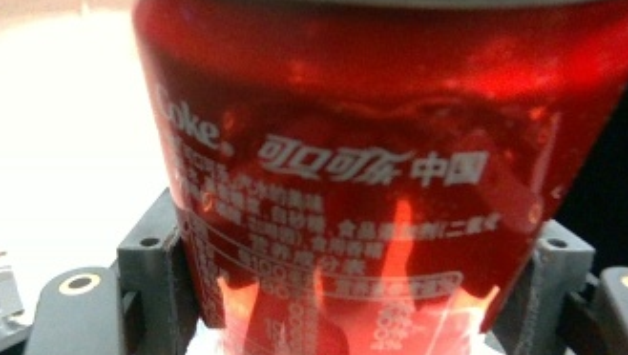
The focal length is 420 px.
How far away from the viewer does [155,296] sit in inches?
2.84

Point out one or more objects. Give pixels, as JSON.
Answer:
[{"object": "red Coke can", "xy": [392, 172]}]

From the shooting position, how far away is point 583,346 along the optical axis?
0.233 ft

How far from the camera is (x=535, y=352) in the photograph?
79mm

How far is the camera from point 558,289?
0.247ft

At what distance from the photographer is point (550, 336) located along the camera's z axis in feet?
0.257
